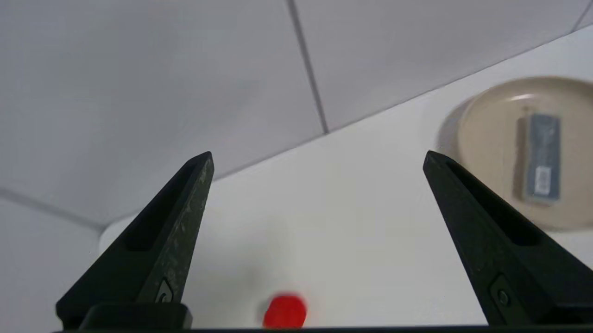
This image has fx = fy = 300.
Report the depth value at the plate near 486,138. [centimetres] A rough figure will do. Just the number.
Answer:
40
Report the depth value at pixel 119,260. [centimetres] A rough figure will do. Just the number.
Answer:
7
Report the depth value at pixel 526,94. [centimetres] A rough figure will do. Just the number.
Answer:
41
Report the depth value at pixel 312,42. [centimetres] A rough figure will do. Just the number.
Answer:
34
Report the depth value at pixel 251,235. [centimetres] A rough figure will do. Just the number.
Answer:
43
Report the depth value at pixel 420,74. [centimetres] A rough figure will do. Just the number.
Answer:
43
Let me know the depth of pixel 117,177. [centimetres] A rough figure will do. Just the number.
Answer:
42
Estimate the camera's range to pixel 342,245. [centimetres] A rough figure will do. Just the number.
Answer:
39
